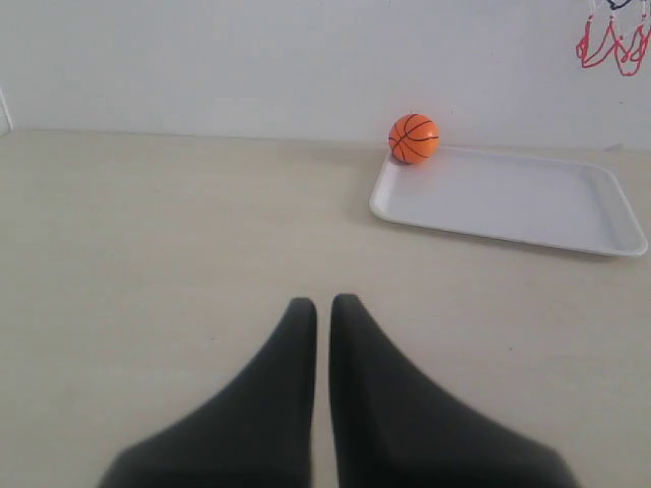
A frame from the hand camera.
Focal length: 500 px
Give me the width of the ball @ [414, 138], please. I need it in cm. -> Approximately 5.9 cm.
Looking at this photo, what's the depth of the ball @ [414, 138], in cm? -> The depth is 59.6 cm.
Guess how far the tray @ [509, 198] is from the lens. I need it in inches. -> Maybe 21.8 in.
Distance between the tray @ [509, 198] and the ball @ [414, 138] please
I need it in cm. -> Approximately 12.8 cm.
